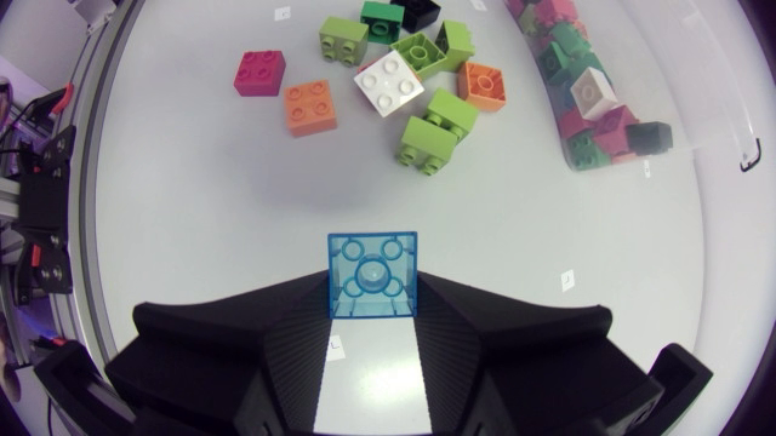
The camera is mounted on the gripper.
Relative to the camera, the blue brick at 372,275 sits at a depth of 0.103 m.
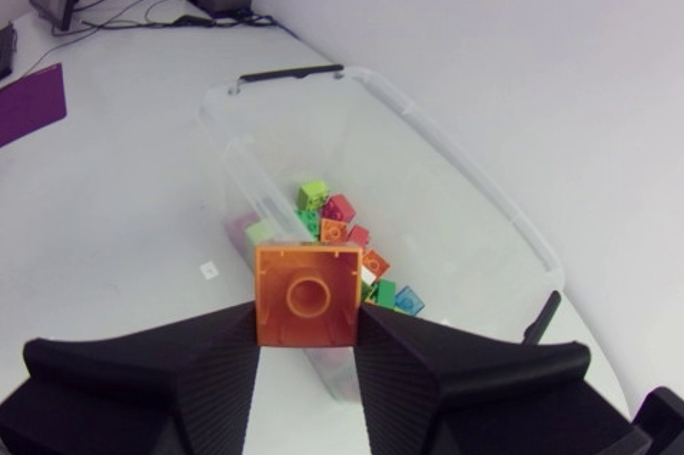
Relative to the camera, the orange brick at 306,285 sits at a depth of 0.095 m.
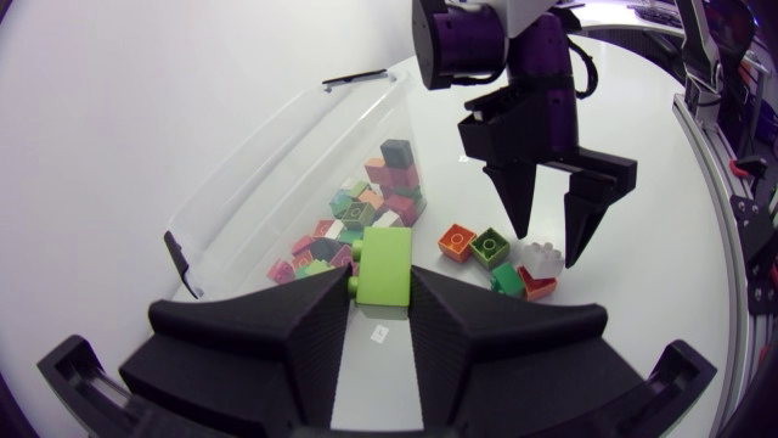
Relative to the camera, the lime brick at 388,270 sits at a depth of 0.099 m.
